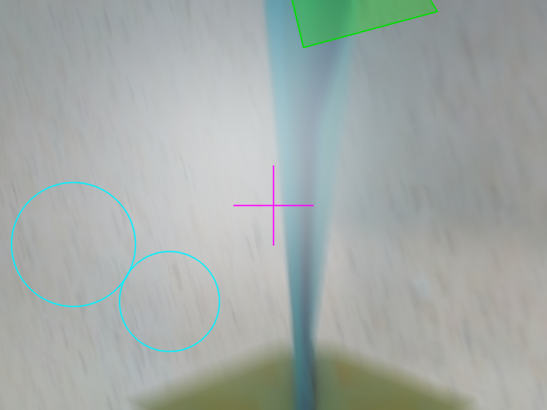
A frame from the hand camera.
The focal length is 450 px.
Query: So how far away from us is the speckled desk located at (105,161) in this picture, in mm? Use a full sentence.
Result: Along the camera's viewing axis, the speckled desk located at (105,161) is 203 mm out.
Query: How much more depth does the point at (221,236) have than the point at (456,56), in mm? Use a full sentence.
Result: Taking the point at (456,56) as the reference, the point at (221,236) is farther away by 36 mm.
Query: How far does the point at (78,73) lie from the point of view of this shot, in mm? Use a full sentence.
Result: Seen from the camera, the point at (78,73) lies at a depth of 207 mm.
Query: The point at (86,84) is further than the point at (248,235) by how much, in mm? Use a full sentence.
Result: From the camera, the point at (86,84) is more distant than the point at (248,235) by 27 mm.
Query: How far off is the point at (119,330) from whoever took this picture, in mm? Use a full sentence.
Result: In this image, the depth of the point at (119,330) is roughly 204 mm.
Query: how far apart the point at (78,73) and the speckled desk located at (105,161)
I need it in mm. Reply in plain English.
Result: Straight-line distance, the point at (78,73) to the speckled desk located at (105,161): 42 mm.
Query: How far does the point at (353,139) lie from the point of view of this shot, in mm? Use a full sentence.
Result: The camera sees the point at (353,139) at a depth of 161 mm.
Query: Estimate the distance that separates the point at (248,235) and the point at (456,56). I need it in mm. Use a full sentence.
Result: In the real scene, the point at (248,235) and the point at (456,56) are separated by 99 mm, point to point.
